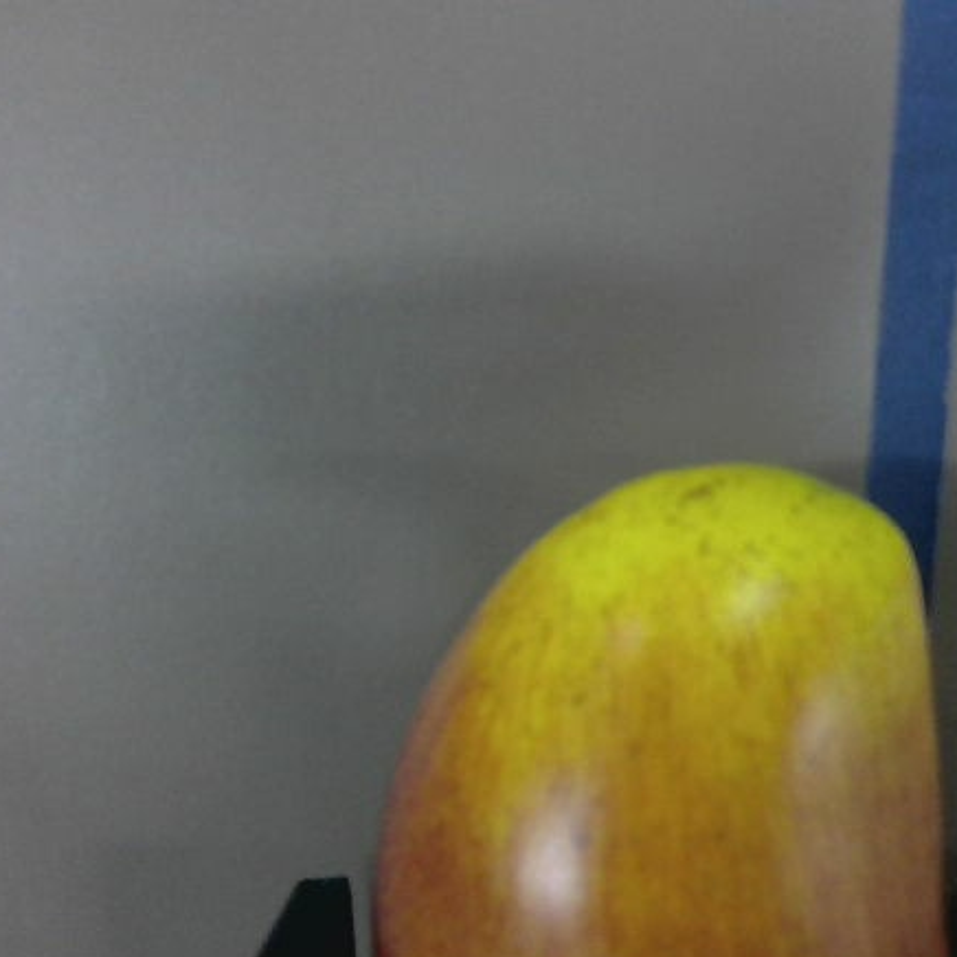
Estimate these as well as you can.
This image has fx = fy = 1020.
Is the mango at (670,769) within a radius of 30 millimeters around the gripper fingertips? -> No.
